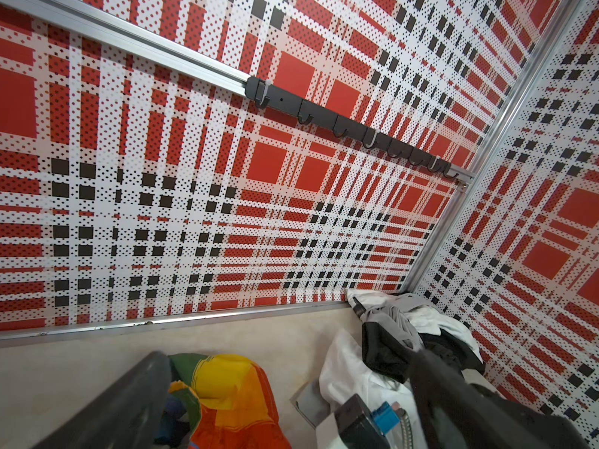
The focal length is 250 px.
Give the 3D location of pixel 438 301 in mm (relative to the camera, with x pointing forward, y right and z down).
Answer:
(891, 476, 248)

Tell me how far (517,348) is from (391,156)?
610 millimetres

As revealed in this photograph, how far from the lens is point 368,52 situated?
0.48 meters

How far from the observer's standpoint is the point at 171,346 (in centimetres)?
46.7

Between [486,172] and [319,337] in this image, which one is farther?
[486,172]

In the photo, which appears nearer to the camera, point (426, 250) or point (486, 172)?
point (486, 172)

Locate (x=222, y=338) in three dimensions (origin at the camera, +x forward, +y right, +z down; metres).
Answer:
(0.523, -0.162, 0.222)

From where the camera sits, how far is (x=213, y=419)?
28.8 centimetres

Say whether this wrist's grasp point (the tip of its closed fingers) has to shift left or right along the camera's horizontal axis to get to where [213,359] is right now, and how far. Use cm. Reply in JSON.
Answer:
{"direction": "left", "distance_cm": 11.3}

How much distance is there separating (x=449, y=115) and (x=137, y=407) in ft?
2.60

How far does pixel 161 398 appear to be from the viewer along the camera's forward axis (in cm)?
8.9

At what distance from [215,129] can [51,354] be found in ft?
1.40

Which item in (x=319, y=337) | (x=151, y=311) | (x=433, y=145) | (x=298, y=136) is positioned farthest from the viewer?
(x=433, y=145)

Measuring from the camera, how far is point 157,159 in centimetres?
39.7

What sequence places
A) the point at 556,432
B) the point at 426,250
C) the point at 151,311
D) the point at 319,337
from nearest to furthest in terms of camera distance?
the point at 556,432 → the point at 151,311 → the point at 319,337 → the point at 426,250

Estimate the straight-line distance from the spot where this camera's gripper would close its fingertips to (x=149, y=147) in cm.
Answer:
40.5

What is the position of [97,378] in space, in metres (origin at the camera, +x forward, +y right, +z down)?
(0.379, -0.315, 0.225)

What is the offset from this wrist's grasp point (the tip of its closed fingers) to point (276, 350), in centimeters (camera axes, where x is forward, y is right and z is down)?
(45.3, -4.5, 20.5)

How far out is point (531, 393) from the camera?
684mm

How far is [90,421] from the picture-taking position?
60mm

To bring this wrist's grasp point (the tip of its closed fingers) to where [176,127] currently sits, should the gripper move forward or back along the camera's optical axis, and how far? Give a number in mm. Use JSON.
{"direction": "forward", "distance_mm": 294}

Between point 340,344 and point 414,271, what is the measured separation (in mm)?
531

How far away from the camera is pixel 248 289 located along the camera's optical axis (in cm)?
64.7

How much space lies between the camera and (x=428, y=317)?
0.70m

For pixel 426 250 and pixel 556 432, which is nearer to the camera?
pixel 556 432

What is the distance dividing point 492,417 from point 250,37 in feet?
1.49

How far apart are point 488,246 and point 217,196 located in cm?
79.4
